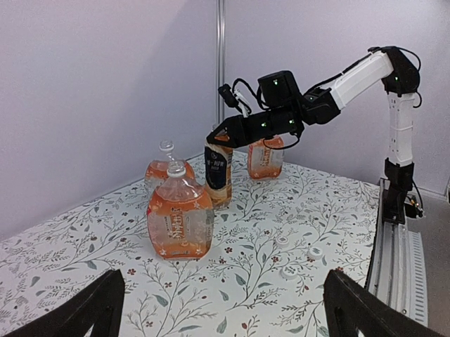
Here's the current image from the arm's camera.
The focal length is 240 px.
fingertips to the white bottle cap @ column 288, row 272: 35 cm
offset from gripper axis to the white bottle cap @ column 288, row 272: right 12 cm; down 25 cm
